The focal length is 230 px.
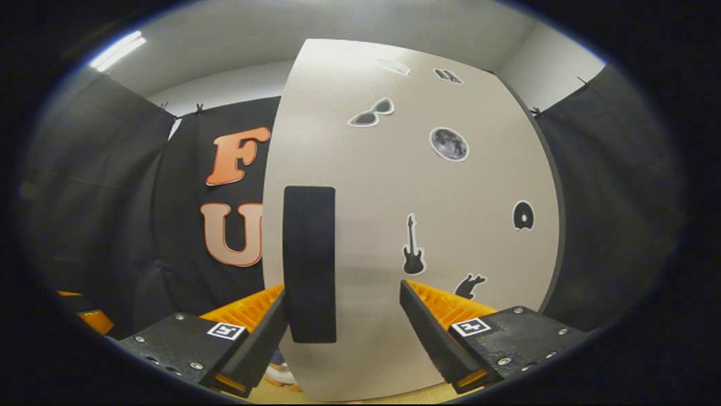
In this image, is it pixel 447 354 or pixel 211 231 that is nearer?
pixel 447 354

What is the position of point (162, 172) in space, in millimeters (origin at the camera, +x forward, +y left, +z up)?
(719, 945, 167)

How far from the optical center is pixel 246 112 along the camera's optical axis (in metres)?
0.853

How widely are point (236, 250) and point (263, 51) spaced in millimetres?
1945

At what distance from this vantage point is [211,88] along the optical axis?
4.372ft

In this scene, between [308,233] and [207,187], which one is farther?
[207,187]

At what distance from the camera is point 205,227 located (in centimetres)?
70.2

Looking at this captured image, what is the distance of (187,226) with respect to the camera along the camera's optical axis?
69.6 centimetres

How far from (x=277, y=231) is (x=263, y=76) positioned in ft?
6.336

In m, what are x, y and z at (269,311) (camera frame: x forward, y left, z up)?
(0.099, 0.049, -0.069)

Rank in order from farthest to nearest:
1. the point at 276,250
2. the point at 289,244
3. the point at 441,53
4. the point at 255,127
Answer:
the point at 441,53 > the point at 255,127 > the point at 276,250 > the point at 289,244

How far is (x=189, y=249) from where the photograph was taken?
68.3 centimetres

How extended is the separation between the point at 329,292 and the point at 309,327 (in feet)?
0.111

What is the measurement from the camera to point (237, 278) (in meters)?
0.699

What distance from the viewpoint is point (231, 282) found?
69.3 cm

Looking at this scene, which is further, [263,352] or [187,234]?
[187,234]

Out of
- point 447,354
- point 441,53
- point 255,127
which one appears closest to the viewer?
point 447,354

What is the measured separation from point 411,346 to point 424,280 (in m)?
0.081

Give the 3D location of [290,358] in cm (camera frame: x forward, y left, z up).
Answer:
(14.4, 6.0, -16.2)

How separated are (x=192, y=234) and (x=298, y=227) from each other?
2.815ft

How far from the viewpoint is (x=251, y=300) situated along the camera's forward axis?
10.7 centimetres

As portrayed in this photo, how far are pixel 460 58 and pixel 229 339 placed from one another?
8.467 feet

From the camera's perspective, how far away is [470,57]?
1570 millimetres
